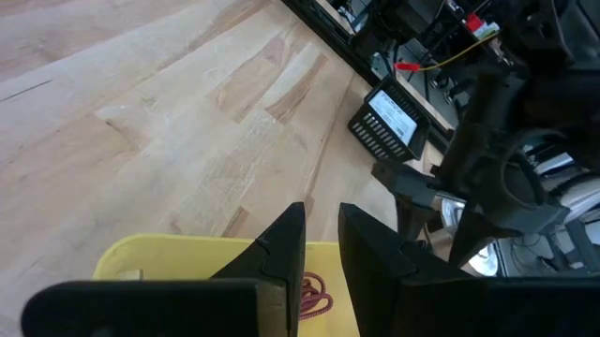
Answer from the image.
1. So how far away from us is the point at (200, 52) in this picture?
33.4 cm
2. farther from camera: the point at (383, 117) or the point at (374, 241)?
The point at (383, 117)
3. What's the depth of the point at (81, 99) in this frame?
22.6 cm
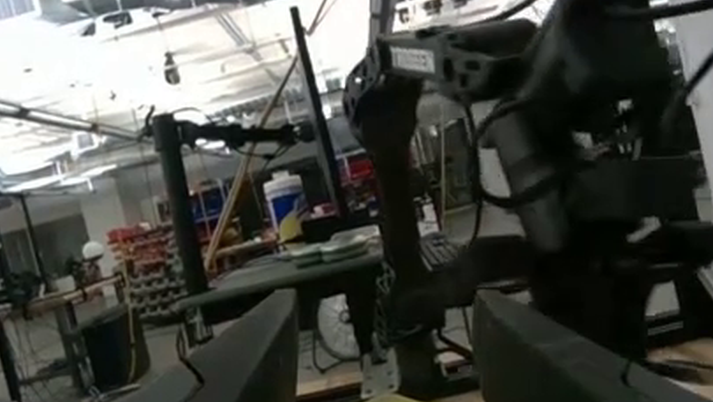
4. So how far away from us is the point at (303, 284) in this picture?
113.4 cm
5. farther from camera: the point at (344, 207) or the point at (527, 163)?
The point at (344, 207)
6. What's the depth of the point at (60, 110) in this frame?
478.3 cm
